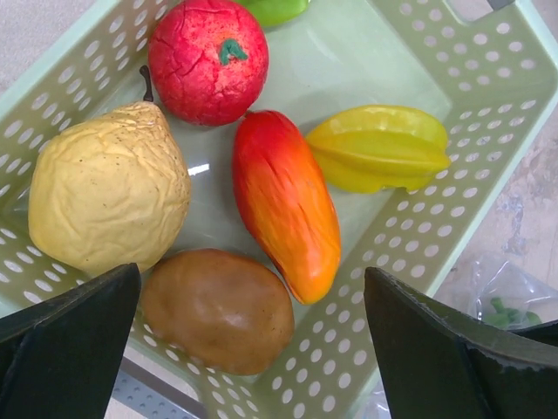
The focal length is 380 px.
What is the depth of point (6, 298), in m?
0.137
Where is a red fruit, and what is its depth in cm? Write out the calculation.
Position in the image: (208, 51)
Opposite edges: (149, 63), (268, 63)
Span in the image = 268 - 149 = 119 px
True span ≈ 5.9 cm
Depth = focal length * true span / span in the image = 380 * 5.9 / 119 = 18.8 cm
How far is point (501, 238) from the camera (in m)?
0.336
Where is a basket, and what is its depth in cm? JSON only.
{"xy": [478, 72], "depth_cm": 26.5}
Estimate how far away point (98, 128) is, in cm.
16.3
